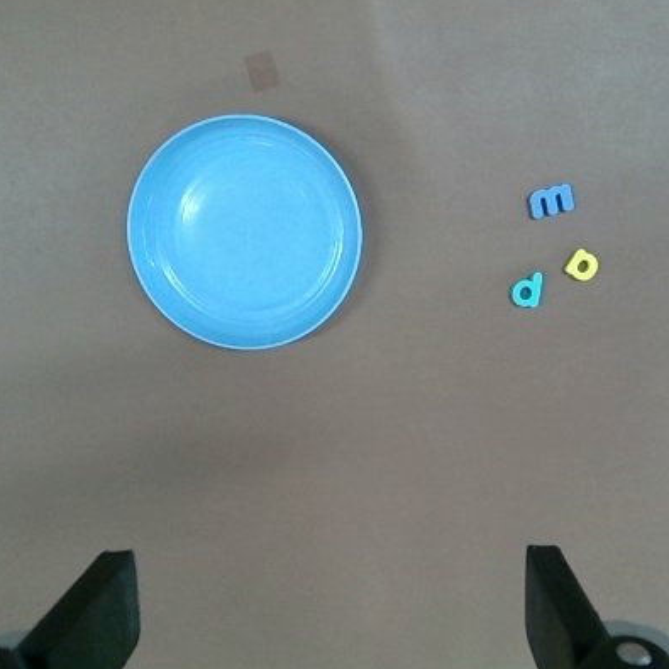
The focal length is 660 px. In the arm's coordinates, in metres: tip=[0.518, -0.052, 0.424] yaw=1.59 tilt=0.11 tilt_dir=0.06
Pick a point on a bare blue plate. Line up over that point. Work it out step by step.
Bare blue plate: at (243, 229)
Spot straight below the gripper: (362, 287)
Error right in the image ≈ -0.102 m
Error up in the image ≈ 0.055 m
Image right, in the arm's axes = (cos(yaw), sin(yaw)) = (cos(1.59), sin(1.59)) = (-0.019, 1.000)
Image up, in the arm's axes = (-sin(yaw), cos(yaw)) = (-1.000, -0.019)
Move = error right × image right + error up × image up = -0.102 × (-0.019, 1.000) + 0.055 × (-1.000, -0.019) = (-0.053, -0.103) m
Goal = tip + move = (0.518, -0.052) + (-0.053, -0.103) = (0.465, -0.155) m
Distance to move = √((-0.053)² + (-0.103)²) = 0.116 m
Lined up before the move (within 0.02 m)? 0.116 ≥ 0.02, so no
